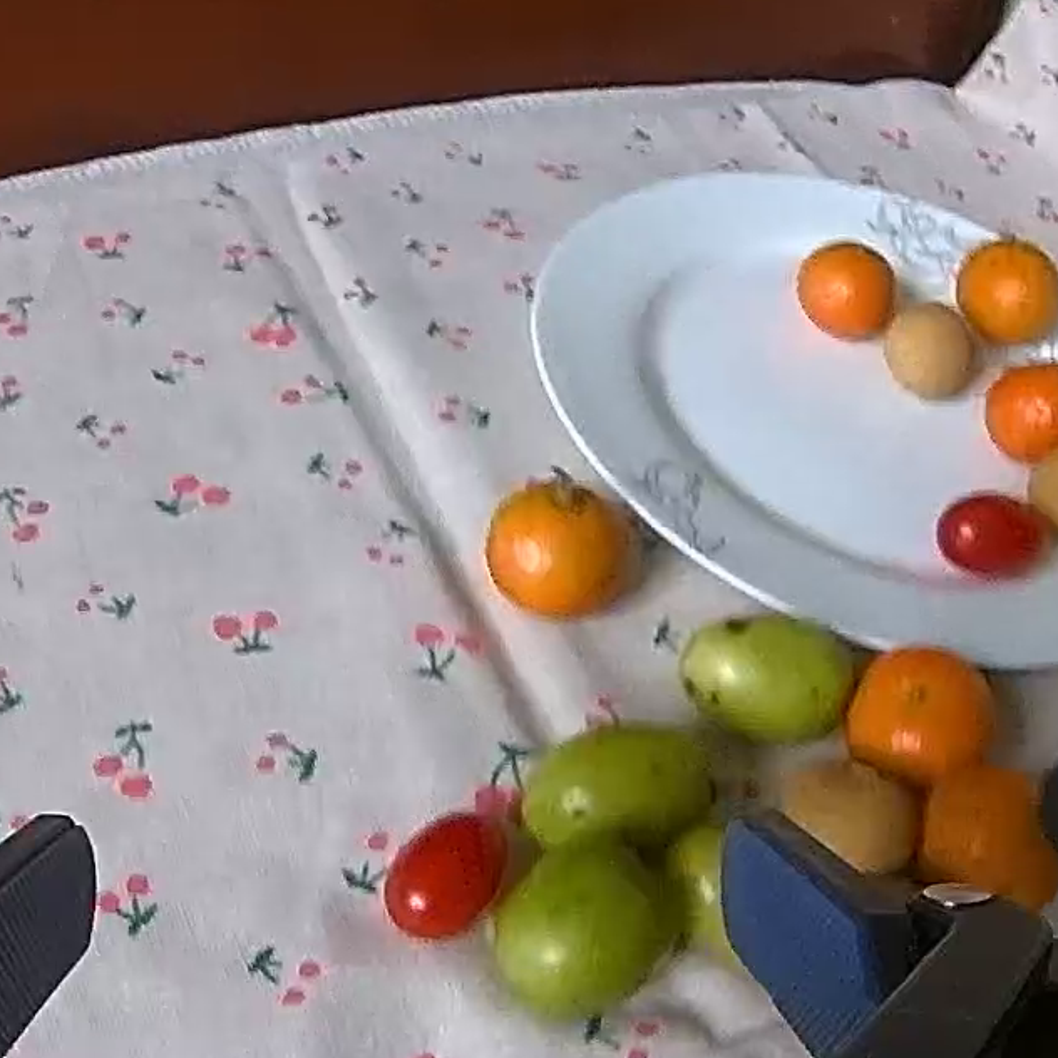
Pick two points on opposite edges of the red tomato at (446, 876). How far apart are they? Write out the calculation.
Actual size ≈ 2.7 cm
Endpoints: (400, 929), (498, 819)
Size in the image = √((498 - 400)² + (929 - 819)²) = 147 px
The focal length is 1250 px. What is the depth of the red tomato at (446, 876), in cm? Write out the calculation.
Distance = focal length × actual size / size in the image = 1250 × 2.7 / 147 = 23.0 cm
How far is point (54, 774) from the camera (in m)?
0.243
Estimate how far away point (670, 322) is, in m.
0.350
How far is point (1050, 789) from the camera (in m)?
0.185
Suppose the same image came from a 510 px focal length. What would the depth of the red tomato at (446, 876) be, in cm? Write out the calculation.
Distance = focal length × actual size / size in the image = 510 × 2.7 / 147 = 9.4 cm
